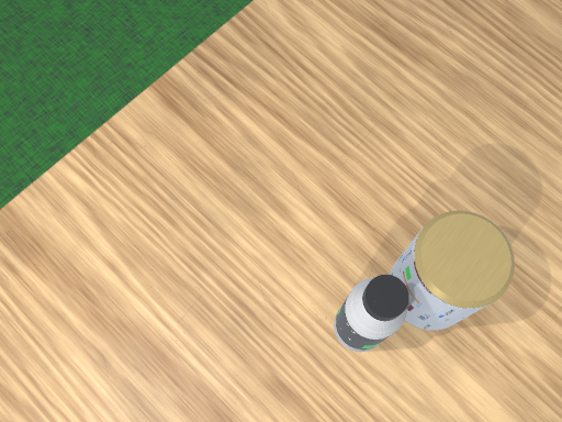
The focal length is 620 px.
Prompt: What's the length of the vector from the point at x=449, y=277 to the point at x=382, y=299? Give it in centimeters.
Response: 5.9

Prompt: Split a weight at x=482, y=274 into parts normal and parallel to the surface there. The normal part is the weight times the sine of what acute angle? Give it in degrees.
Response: 90

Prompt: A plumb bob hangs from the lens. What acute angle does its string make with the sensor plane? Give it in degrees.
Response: 70

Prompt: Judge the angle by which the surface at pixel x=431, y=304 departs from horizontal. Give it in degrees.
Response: 90

